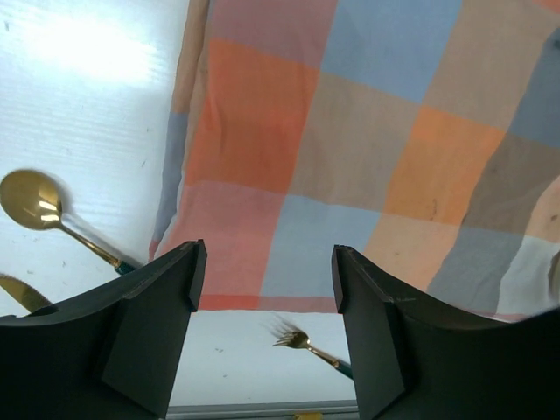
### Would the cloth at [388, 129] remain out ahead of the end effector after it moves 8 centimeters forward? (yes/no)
Yes.

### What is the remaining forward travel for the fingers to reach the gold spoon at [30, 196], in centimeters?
8.6 centimeters along the approach axis.

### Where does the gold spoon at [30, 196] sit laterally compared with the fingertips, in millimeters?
It comes to 180 millimeters to the left.

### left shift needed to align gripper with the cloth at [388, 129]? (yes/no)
No.

